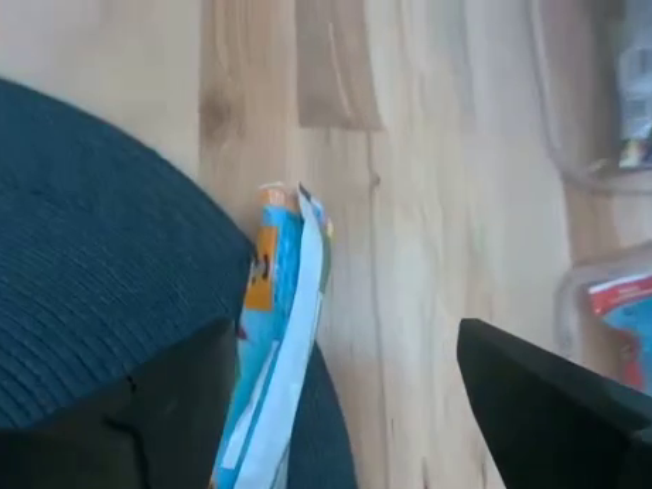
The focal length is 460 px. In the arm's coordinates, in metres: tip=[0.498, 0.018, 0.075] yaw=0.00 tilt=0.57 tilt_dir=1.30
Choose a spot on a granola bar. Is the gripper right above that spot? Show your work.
Granola bar: at (273, 325)
Going straight down, the gripper lands at: (305, 338)
Error right in the image ≈ -0.011 m
Error up in the image ≈ 0.005 m
Image right, in the arm's axes = (cos(yaw), sin(yaw)) = (cos(0.00), sin(0.00)) = (1.000, 0.000)
Image up, in the arm's axes = (-sin(yaw), cos(yaw)) = (0.000, 1.000)
Move = error right × image right + error up × image up = -0.011 × (1.000, 0.000) + 0.005 × (0.000, 1.000) = (-0.011, 0.005) m
Target = tip + move = (0.498, 0.018) + (-0.011, 0.005) = (0.487, 0.023) m
Length of the move = √((-0.011)² + 0.005²) = 0.012 m
Lined up (within 0.02 m)? 0.012 < 0.02, so yes
